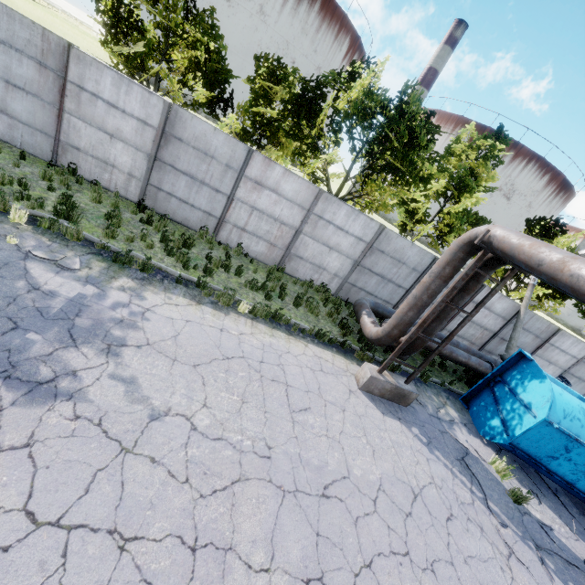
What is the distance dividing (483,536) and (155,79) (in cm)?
2155

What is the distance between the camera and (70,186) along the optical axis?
9.20 m

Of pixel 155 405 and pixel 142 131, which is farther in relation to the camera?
pixel 142 131

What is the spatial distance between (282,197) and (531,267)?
8.07 m

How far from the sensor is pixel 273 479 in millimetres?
4887

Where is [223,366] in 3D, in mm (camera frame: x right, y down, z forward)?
(-1514, 1615, 6418)

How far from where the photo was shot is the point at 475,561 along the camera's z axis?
18.2 feet

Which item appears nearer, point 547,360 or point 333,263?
point 333,263

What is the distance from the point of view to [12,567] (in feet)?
9.35

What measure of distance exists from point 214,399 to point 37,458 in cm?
258

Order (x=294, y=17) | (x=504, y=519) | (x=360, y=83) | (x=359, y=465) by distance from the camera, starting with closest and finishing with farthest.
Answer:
(x=359, y=465), (x=504, y=519), (x=360, y=83), (x=294, y=17)

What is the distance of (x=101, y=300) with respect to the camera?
6.22m

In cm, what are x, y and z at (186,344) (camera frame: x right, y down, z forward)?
(-233, 113, 639)

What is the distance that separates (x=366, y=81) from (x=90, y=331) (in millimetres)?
13067

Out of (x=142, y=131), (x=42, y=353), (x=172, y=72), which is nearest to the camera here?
(x=42, y=353)

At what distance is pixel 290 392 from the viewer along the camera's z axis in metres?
6.79

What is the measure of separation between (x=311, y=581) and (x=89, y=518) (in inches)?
117

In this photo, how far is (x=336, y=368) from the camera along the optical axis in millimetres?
8586

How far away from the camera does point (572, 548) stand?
23.8 ft

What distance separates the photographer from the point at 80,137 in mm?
9727

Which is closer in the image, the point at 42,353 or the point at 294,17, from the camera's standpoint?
the point at 42,353

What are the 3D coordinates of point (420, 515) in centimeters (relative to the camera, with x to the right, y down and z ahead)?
(252, 440, 579)

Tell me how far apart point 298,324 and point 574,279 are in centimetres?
623
